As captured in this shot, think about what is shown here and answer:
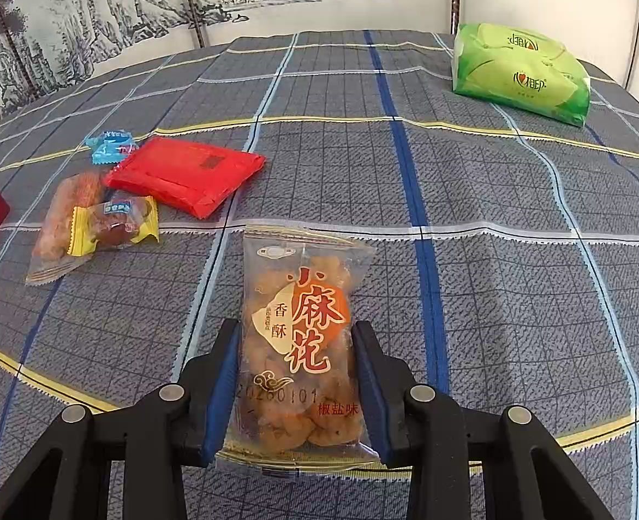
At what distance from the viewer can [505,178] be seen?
0.186 meters

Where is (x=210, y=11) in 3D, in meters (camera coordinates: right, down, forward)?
(-0.201, -0.475, 0.489)

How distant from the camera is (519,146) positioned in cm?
20.7

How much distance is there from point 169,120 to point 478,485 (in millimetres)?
338

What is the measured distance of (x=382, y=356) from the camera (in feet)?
0.315

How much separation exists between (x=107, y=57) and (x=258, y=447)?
0.801 metres

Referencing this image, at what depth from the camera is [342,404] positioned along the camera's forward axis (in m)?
0.100

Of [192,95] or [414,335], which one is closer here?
[414,335]

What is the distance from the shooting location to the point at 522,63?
21.4cm

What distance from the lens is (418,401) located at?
7.6cm

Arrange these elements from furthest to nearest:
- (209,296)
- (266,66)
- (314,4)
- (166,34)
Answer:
1. (166,34)
2. (314,4)
3. (266,66)
4. (209,296)

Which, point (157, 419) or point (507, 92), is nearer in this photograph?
point (157, 419)

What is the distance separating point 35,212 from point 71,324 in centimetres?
15.0

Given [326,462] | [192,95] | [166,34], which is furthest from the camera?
[166,34]

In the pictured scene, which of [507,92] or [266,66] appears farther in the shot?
[266,66]

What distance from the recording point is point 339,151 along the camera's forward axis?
21.3 cm

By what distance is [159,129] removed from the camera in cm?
26.0

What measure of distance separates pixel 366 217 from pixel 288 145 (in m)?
0.088

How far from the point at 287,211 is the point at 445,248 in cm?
8.5

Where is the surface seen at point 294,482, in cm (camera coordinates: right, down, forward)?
(-0.7, 7.9, 10.0)

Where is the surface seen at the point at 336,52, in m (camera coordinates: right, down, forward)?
(0.025, -0.248, 0.348)

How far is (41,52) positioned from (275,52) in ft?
2.126

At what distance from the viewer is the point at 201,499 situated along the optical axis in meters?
0.095
